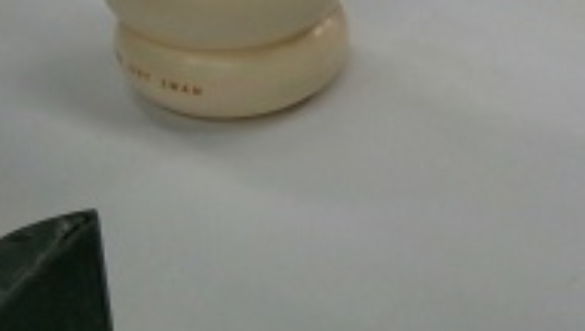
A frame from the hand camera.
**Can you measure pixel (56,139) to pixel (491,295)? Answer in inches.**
7 in

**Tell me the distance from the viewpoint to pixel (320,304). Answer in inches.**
8 in

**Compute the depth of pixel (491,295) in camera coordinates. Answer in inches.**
8 in

